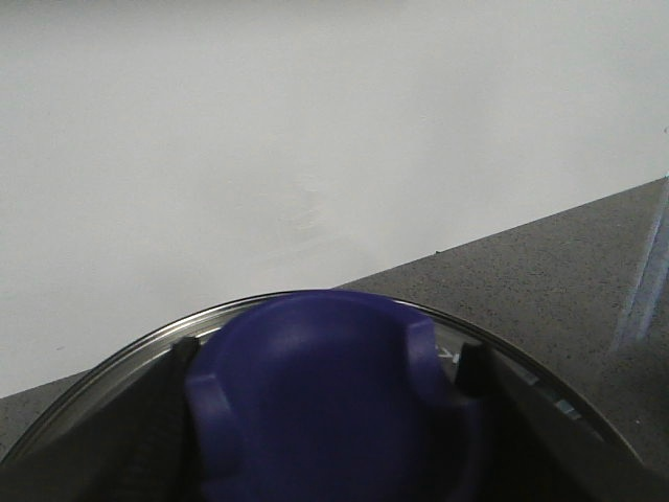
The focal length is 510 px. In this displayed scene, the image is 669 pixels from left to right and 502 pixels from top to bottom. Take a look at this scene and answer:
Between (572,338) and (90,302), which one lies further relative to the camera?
(572,338)

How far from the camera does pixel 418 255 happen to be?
19.49 inches

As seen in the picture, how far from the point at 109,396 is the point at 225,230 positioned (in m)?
0.30

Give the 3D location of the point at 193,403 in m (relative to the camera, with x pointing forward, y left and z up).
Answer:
(0.091, 0.025, -0.030)

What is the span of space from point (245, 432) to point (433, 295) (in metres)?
0.36

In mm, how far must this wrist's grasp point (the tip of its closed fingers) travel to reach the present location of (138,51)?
257

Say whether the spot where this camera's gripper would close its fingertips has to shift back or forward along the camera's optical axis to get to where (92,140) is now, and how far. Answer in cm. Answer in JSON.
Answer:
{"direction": "forward", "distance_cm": 19.5}

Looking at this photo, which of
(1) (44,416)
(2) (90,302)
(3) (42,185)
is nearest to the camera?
(1) (44,416)

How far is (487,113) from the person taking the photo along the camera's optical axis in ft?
1.48

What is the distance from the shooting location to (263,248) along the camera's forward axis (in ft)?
1.34

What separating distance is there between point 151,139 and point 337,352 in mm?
259

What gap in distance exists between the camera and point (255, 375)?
10.3 cm

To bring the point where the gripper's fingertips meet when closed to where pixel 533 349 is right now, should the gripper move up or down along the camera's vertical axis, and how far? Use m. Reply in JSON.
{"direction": "down", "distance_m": 0.056}

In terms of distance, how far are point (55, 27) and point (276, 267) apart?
0.736ft

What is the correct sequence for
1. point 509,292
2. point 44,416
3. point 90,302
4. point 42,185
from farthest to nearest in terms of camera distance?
point 509,292
point 90,302
point 42,185
point 44,416

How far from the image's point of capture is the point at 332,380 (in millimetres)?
107

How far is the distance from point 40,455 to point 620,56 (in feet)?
1.85

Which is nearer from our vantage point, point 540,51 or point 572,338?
point 572,338

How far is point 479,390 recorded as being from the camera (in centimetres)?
11.1

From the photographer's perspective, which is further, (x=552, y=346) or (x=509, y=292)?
(x=509, y=292)

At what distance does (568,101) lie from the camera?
0.49 metres

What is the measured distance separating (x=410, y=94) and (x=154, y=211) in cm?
21.2

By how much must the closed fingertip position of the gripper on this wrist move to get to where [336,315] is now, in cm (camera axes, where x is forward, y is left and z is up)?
(0.0, -0.1, 1.4)

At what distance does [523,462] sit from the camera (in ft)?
0.30

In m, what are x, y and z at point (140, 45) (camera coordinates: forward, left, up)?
(0.301, 0.113, 0.107)

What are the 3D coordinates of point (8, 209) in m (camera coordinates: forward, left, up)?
(0.307, 0.192, 0.012)

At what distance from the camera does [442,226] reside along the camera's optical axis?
492 millimetres
